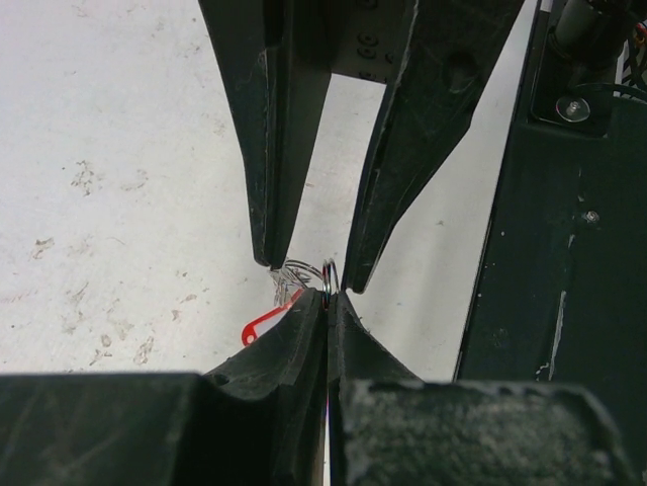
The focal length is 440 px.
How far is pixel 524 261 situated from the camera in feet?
1.123

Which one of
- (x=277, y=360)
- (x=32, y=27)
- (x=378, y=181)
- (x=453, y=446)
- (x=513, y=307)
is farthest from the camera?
(x=32, y=27)

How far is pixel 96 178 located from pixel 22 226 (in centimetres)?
7.2

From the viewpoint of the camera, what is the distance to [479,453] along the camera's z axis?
2.9cm

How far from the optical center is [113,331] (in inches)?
13.51

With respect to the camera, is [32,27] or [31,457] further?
[32,27]

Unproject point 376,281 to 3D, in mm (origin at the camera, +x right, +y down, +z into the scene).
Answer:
(42, 31, 345)

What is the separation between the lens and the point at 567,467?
0.092ft

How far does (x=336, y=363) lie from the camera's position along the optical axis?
8.5 cm

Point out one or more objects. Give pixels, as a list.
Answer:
- red tag (263,322)

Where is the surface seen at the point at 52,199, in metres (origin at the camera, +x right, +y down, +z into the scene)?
(-0.238, -0.038, 0.392)

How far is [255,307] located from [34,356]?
17.1cm

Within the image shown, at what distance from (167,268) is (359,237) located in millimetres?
265

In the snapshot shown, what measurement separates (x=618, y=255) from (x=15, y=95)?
0.569 metres

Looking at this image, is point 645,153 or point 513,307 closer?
point 513,307

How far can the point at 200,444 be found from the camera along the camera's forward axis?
39 mm

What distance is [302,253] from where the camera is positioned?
357 mm

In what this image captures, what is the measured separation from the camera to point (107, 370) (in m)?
0.332
